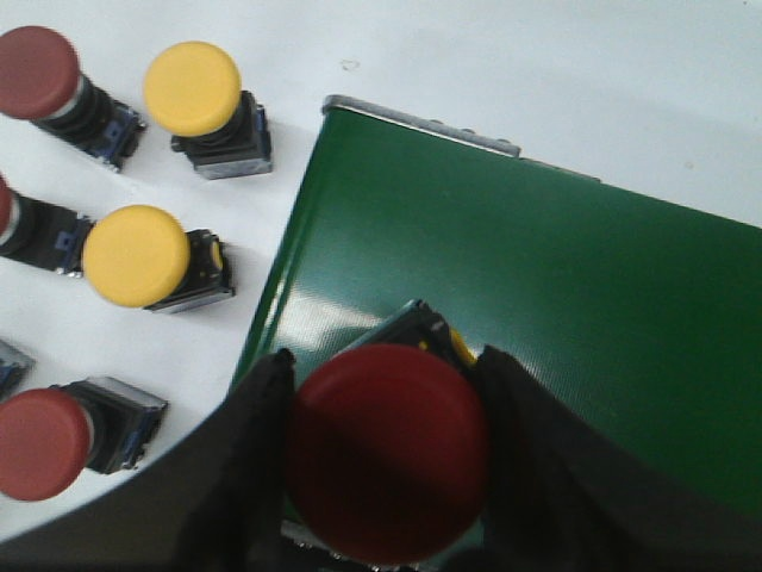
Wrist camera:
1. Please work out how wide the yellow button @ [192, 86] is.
It's about 3.7 cm across.
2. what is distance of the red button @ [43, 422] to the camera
20.8 cm, roughly.
